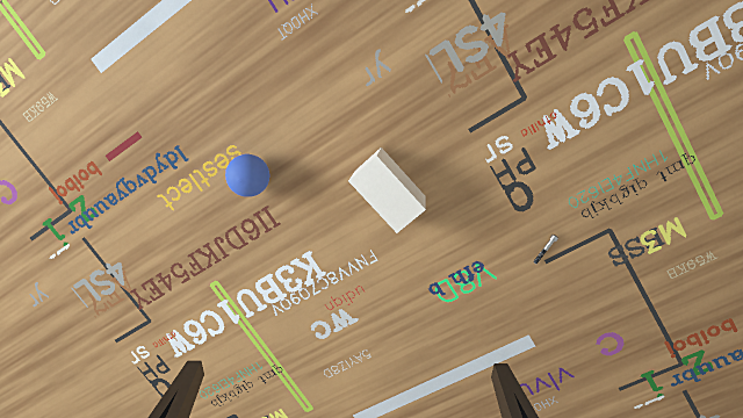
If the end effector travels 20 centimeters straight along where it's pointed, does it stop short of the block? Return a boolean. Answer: false
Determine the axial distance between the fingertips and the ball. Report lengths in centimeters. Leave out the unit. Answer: 16.3
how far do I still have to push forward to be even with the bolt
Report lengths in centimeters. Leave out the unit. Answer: 15.3
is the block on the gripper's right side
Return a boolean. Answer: true
